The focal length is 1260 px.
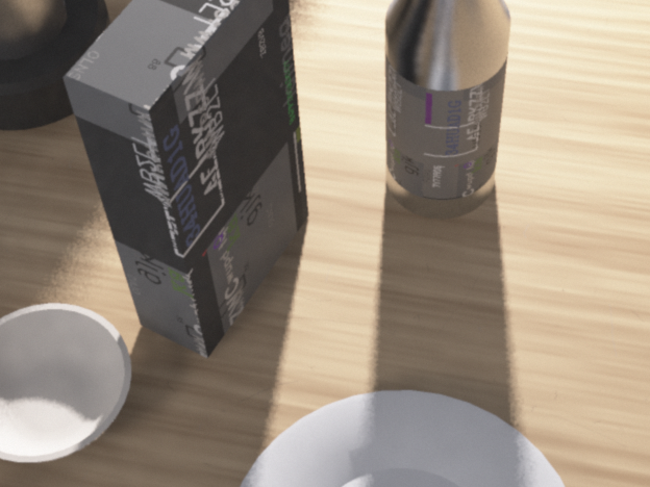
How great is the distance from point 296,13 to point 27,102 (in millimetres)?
158

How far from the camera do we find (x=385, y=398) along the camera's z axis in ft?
1.764

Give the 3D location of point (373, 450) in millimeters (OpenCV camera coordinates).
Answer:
(20, 87, 530)

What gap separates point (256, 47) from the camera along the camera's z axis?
486 mm

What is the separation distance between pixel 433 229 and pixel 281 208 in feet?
0.256

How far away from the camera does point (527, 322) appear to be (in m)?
0.573

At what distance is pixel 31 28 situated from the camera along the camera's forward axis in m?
0.624

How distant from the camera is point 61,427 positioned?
54.8 cm

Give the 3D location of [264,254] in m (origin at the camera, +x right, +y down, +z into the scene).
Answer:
(-0.028, 0.005, 0.579)

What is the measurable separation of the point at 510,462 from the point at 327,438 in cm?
7.7

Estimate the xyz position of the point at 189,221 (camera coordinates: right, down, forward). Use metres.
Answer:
(-0.053, -0.009, 0.494)

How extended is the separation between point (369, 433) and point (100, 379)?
0.123 m

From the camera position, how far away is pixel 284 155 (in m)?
0.555

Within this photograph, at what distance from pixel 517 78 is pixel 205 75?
0.248 m

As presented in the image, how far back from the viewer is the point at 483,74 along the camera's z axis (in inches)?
20.92

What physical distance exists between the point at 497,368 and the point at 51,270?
21.6 centimetres

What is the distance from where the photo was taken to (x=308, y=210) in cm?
61.5

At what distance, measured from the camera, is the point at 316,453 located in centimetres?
52.7
